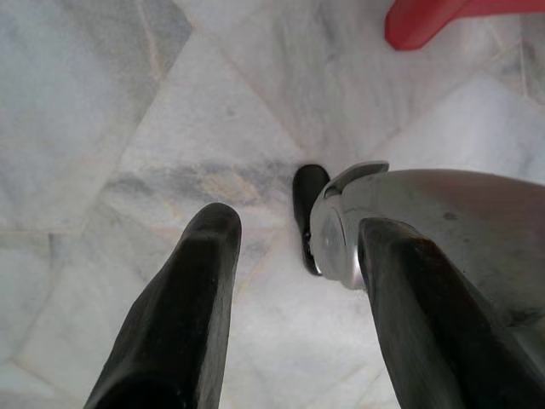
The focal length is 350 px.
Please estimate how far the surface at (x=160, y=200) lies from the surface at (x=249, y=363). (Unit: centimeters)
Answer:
Around 35.1 centimeters
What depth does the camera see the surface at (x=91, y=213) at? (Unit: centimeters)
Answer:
Around 64.9 centimeters
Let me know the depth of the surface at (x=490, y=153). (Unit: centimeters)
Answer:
Around 60.7 centimeters
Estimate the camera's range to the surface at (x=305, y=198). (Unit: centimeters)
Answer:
Around 59.5 centimeters
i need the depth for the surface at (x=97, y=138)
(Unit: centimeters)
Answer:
Around 63.2 centimeters
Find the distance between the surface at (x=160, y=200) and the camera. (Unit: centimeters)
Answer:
Around 63.8 centimeters
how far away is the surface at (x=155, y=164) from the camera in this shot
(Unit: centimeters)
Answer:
Around 63.1 centimeters
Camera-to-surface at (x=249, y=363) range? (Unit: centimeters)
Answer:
Around 66.6 centimeters
